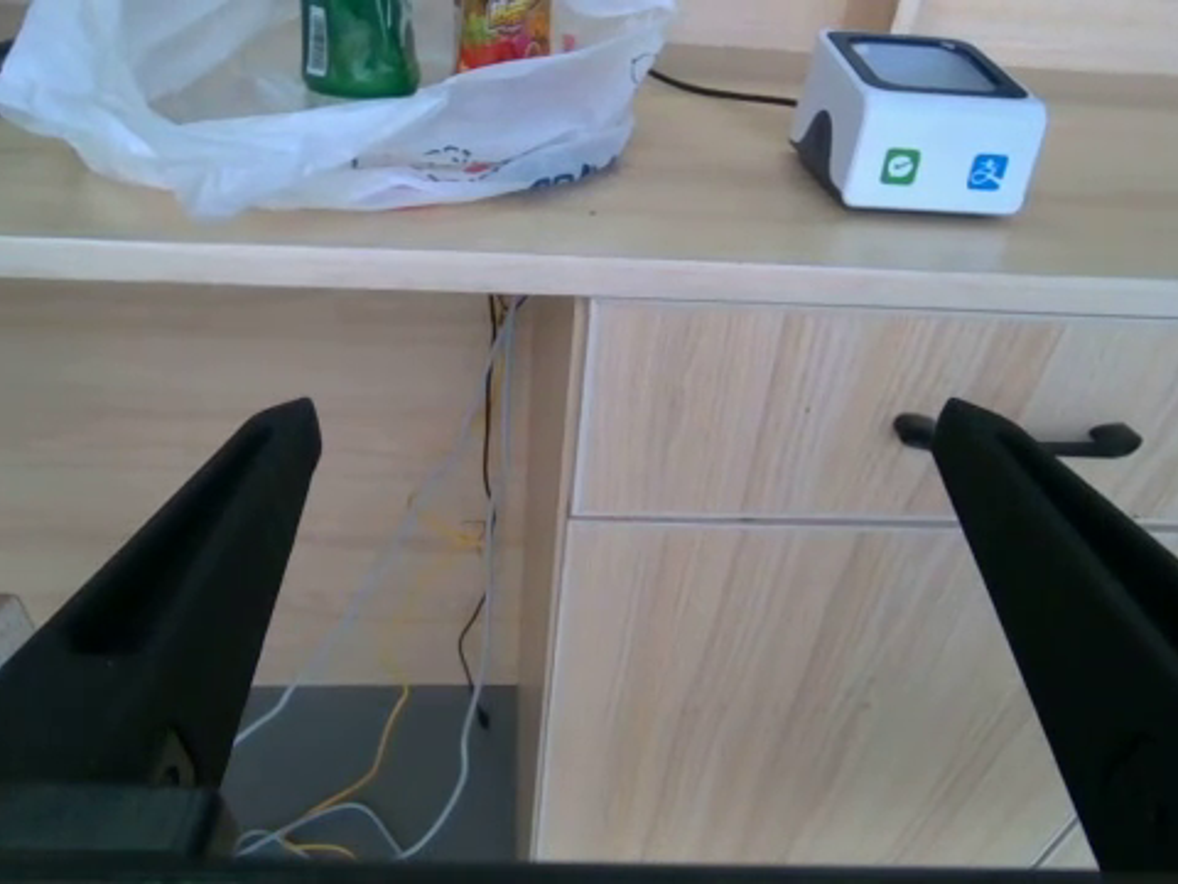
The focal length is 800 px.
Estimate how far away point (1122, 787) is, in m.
0.09
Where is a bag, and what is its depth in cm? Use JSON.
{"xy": [484, 126], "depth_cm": 36.6}
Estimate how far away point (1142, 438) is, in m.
0.42
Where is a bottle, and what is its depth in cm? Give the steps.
Position in the image: (359, 38)
Endpoints: (305, 49), (415, 49)
Apparent size = 415 − 305 = 110 px
Real size ≈ 6.2 cm
Depth = focal length × real size ÷ apparent size = 800 × 6.2 ÷ 110 = 45.1 cm
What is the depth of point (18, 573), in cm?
112.5
